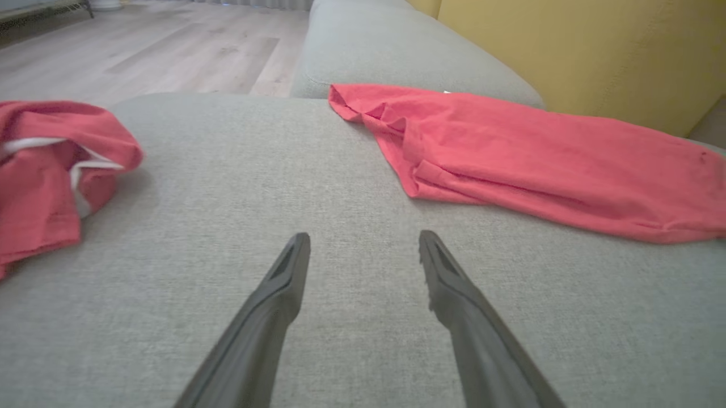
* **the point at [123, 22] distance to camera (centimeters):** 193.8
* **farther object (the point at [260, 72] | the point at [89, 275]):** point at [260, 72]
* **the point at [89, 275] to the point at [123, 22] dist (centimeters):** 282.1
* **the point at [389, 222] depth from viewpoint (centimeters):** 19.5
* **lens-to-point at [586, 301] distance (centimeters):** 16.7
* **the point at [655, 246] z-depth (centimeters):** 20.4
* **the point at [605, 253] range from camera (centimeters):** 19.4
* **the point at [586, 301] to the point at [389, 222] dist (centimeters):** 13.2
